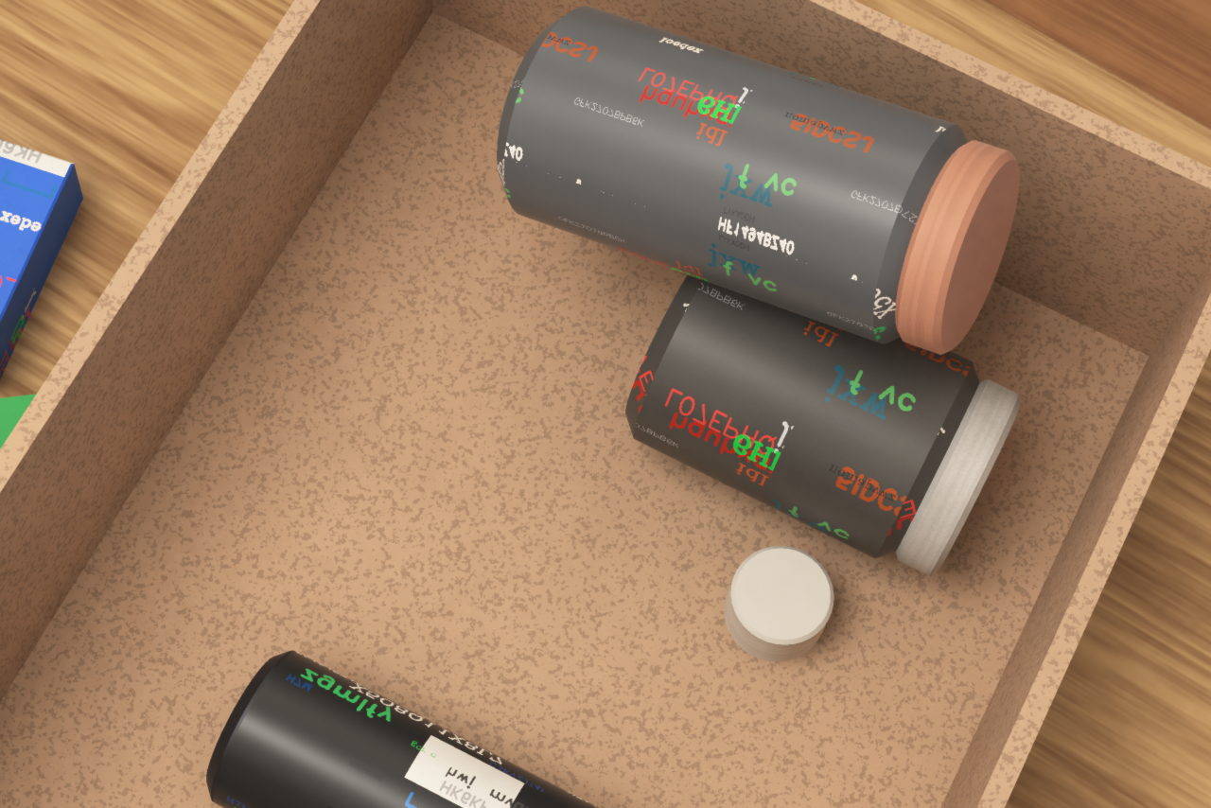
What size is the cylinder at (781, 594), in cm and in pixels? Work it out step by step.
Physical size: about 3.8 cm
Edge pixels: (752, 655), (803, 552)
Apparent size = sqrt((803 - 752)^2 + (655 - 552)^2) = 115 px
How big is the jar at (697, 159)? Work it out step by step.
Physical size: about 16.1 cm
Edge pixels: (507, 96), (1000, 261)
Apparent size = sqrt((1000 - 507)^2 + (261 - 96)^2) = 520 px
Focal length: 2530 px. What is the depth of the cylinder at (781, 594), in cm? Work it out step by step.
Distance from the camera = focal length * physical size / apparent size = 2530 * 3.8 / 115 = 83.6 cm
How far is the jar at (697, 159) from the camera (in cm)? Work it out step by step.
Distance from the camera = focal length * physical size / apparent size = 2530 * 16.1 / 520 = 78.3 cm
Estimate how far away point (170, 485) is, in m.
0.848
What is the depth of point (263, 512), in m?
0.847
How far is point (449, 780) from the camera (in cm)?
76.4
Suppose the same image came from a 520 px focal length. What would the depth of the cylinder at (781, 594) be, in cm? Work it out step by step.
Distance from the camera = focal length * physical size / apparent size = 520 * 3.8 / 115 = 17.2 cm
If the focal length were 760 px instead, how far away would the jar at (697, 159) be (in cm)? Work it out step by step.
Distance from the camera = focal length * physical size / apparent size = 760 * 16.1 / 520 = 23.5 cm
